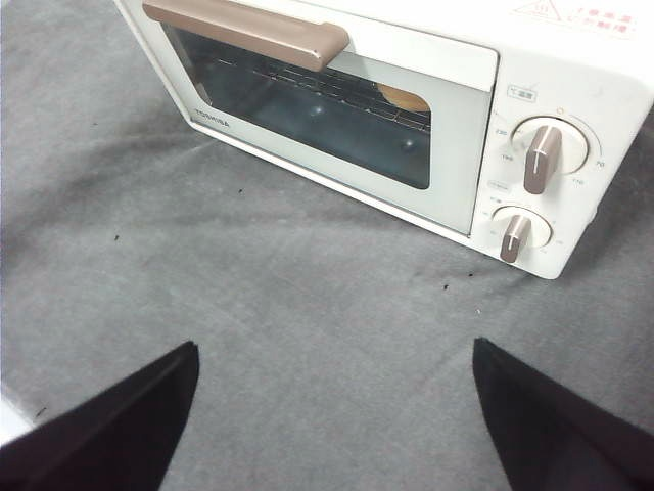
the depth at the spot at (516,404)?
Its depth is about 9.7 centimeters.
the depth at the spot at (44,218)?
Its depth is about 48.0 centimeters.
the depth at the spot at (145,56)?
Its depth is about 60.3 centimeters.
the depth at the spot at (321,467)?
Its depth is about 31.7 centimeters.
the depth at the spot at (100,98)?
Its depth is about 57.1 centimeters.
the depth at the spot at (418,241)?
Its depth is about 39.6 centimeters.
